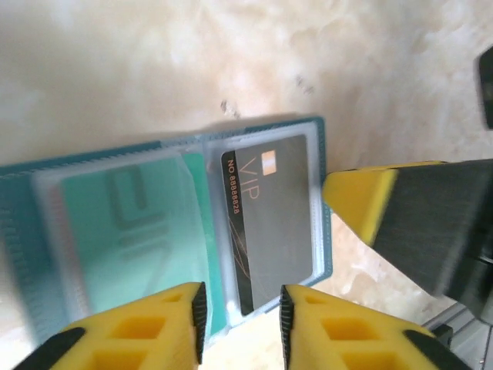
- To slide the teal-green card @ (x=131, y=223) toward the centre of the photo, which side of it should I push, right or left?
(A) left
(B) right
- (A)
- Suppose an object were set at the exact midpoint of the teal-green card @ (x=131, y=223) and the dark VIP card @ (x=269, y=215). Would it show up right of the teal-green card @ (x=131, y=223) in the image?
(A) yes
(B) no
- (A)
